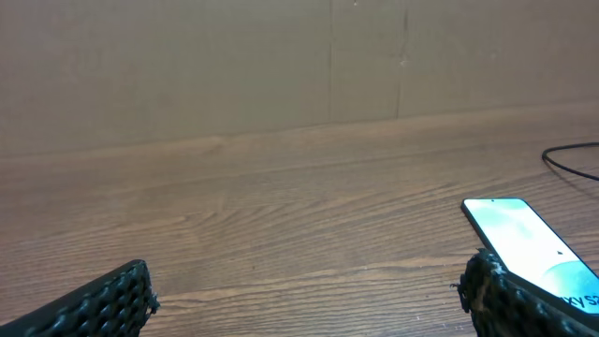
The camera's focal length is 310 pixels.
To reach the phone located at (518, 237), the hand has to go right.
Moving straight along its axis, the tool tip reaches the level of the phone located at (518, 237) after 7 inches.
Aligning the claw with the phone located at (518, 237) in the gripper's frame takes 9 inches right and 5 inches down.
